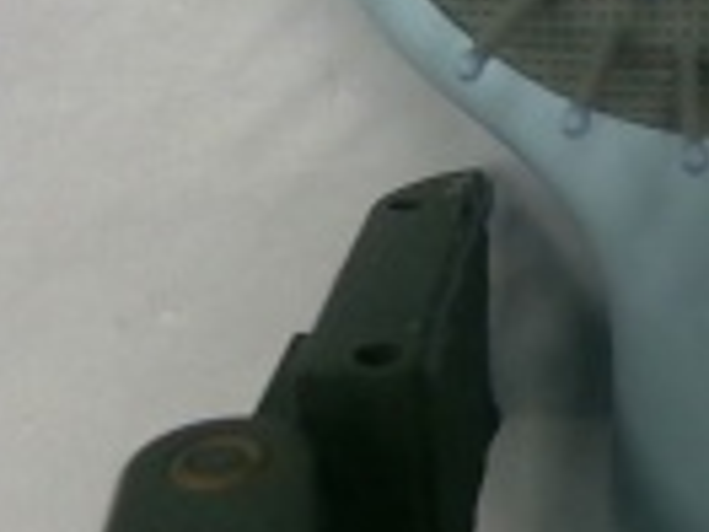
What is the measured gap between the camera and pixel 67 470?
0.123 m

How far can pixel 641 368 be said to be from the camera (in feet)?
0.281

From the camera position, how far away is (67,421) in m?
0.122

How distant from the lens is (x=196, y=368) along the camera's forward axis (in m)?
0.118

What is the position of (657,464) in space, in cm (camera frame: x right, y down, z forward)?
(2.3, 1.5, 8.7)

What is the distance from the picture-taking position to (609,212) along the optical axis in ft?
0.269

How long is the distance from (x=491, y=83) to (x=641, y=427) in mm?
29

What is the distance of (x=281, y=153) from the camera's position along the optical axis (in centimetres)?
11.2

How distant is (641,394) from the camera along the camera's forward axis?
0.283ft

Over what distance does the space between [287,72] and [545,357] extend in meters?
0.036

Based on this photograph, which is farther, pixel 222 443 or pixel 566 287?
pixel 566 287

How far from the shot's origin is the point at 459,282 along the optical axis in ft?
0.263

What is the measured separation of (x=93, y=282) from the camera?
11.8 centimetres

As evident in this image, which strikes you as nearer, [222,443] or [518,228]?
[222,443]

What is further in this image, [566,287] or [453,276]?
[566,287]

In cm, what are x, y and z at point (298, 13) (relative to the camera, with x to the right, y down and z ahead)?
(-0.5, -2.3, 10.9)

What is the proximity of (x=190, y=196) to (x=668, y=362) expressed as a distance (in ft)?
0.165

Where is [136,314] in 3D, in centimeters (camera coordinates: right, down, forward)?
(-2.0, 0.4, 11.8)

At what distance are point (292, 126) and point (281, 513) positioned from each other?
53mm
